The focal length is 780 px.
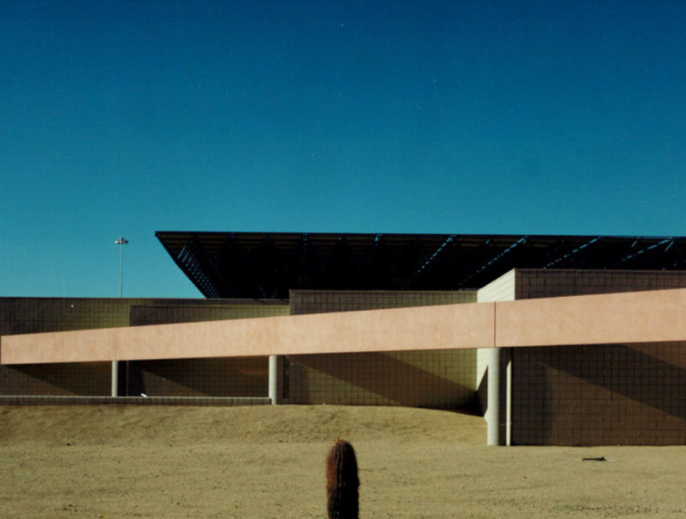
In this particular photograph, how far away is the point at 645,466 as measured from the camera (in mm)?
21364

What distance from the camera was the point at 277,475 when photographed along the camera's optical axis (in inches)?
738

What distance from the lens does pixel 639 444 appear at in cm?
2828

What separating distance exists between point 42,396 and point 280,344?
12.0 metres

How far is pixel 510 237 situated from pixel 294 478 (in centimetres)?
2947

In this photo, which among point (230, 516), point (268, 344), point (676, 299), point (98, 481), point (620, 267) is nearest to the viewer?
point (230, 516)

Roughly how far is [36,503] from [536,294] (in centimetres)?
2021

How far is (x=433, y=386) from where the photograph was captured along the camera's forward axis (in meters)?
36.9

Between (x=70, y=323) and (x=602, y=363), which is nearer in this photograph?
(x=602, y=363)

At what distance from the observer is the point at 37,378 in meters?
43.5

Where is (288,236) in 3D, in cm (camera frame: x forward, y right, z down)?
(4422, -312, -123)

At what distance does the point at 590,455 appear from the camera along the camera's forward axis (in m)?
24.2

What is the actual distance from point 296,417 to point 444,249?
701 inches

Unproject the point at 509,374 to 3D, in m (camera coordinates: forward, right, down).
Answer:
(28.88, 6.06, 4.29)

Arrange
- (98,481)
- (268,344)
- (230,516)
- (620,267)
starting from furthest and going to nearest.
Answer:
(620,267)
(268,344)
(98,481)
(230,516)

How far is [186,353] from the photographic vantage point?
3895 cm

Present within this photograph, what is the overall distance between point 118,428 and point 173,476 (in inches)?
518

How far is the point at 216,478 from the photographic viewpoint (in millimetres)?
18139

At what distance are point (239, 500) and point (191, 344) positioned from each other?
24848 millimetres

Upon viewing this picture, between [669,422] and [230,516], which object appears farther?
[669,422]

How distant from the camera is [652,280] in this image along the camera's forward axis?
29752 millimetres

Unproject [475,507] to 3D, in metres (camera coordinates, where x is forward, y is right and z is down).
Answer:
(14.11, 2.41, 4.55)

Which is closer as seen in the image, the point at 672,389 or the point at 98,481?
the point at 98,481
